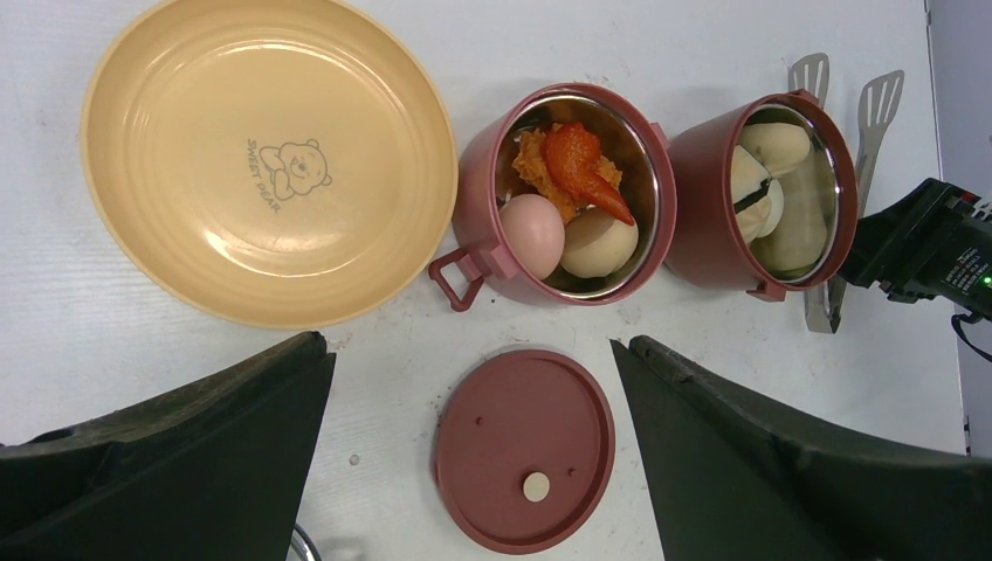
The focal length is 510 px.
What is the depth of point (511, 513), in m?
0.36
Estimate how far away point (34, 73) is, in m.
0.26
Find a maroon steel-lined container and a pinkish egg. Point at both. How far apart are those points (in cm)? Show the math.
Maroon steel-lined container: at (587, 104), depth ≈ 34.3 cm
Pinkish egg: at (528, 215), depth ≈ 33.4 cm
Difference in the image plane ≈ 8.7 cm
Depth difference = 34.3 − 33.4 = 0.9 cm
Straight-line distance = √(difference in the image plane² + depth difference²) = √(8.7² + 0.9²) = 8.7 cm
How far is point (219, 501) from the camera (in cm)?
9.0
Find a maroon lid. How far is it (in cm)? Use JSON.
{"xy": [528, 417], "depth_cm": 37.4}
